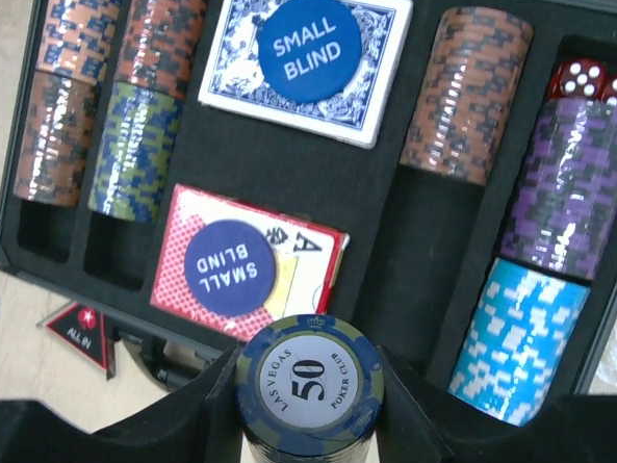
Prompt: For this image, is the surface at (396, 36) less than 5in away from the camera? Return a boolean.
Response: false

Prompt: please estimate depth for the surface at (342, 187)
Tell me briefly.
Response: Depth: 8.4in.

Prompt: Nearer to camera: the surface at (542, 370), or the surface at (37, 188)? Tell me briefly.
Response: That's the surface at (542, 370).

